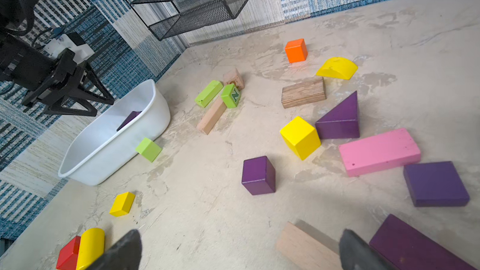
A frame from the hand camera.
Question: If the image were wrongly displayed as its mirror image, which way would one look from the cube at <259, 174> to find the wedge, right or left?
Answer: left

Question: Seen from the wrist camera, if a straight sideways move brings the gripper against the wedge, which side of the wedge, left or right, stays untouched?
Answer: right

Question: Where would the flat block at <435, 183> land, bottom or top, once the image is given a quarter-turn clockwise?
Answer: bottom

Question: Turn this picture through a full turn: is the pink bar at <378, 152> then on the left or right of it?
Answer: right

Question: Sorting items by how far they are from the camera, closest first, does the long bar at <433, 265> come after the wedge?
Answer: no

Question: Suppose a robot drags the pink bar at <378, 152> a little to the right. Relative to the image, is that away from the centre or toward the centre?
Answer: away from the centre

